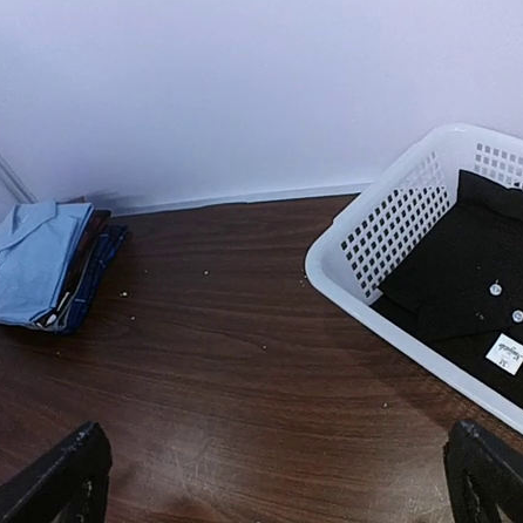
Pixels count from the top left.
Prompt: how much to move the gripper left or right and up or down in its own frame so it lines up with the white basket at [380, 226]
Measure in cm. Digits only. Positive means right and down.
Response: (10.5, 5.8)

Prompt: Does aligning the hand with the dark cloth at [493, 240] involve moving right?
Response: Yep.

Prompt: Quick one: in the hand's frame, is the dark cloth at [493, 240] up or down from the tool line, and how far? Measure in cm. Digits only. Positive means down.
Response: 6.7

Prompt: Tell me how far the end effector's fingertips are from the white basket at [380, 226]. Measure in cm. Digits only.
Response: 32.4

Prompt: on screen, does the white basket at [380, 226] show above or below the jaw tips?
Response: Above.

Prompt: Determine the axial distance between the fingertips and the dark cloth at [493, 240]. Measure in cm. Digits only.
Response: 28.7

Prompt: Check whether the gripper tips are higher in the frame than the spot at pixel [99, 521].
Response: Yep.

